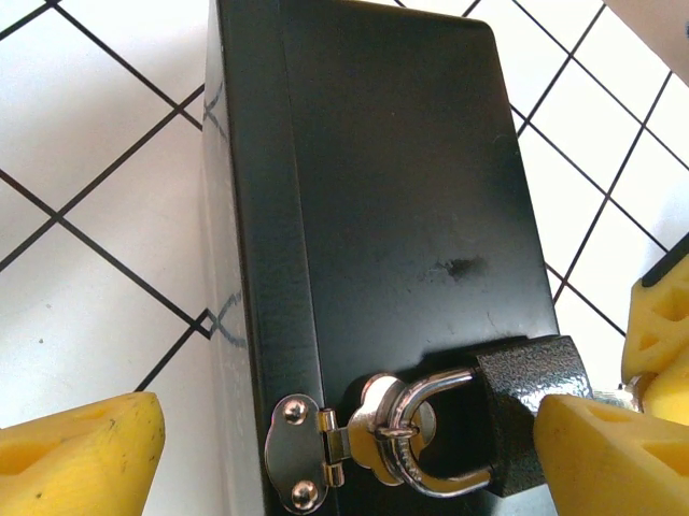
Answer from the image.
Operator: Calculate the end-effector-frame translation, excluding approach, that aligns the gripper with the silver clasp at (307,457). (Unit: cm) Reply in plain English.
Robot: You point straight at the silver clasp at (307,457) after moving 0.9cm to the left and 0.3cm down.
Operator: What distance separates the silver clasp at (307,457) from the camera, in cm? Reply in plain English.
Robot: Seen from the camera, the silver clasp at (307,457) lies at a depth of 8.7cm.
